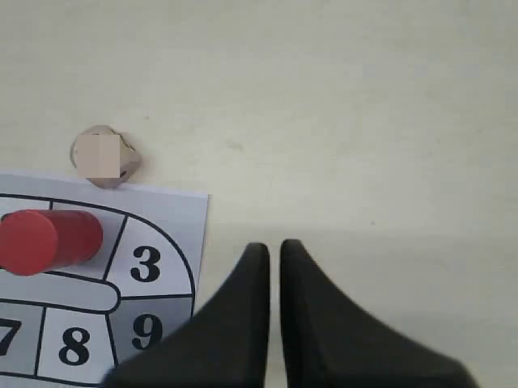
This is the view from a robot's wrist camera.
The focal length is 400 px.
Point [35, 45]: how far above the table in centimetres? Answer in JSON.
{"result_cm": 0.0}
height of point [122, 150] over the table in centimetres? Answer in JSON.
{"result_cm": 2.7}
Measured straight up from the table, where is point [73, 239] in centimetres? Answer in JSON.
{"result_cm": 3.8}
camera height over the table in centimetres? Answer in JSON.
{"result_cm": 26.0}
